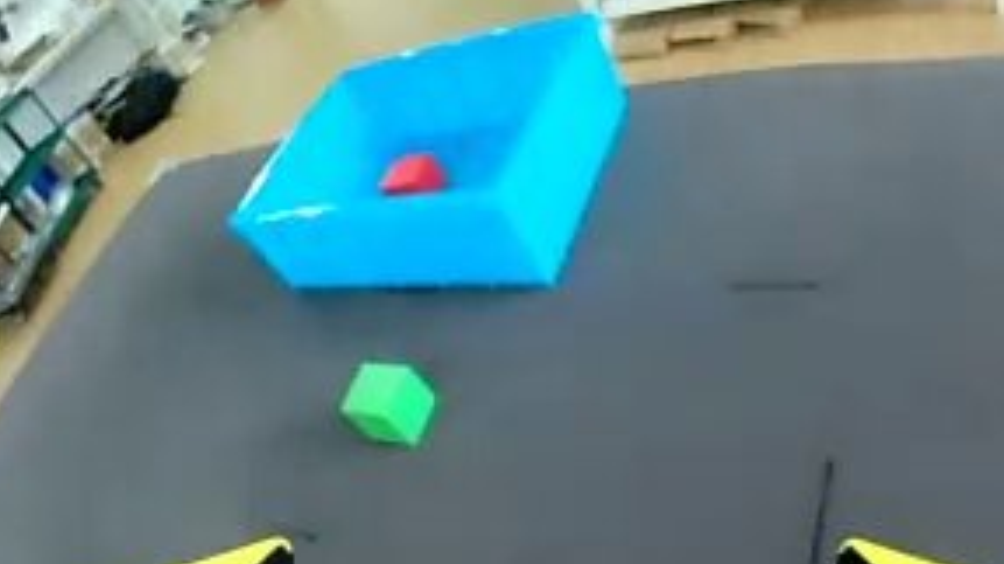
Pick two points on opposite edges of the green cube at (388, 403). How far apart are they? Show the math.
Real span: about 4.7 cm
Edges: (345, 395), (435, 412)
Apparent span = sqrt((435 - 345)^2 + (412 - 395)^2) = 92 px
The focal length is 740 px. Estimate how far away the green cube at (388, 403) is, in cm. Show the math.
Depth = focal length * real span / apparent span = 740 * 4.7 / 92 = 37.8 cm
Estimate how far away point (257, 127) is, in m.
2.739
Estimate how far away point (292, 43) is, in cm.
327.4
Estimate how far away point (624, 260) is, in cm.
39.7
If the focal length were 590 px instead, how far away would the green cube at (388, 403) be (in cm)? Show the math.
Depth = focal length * real span / apparent span = 590 * 4.7 / 92 = 30.1 cm
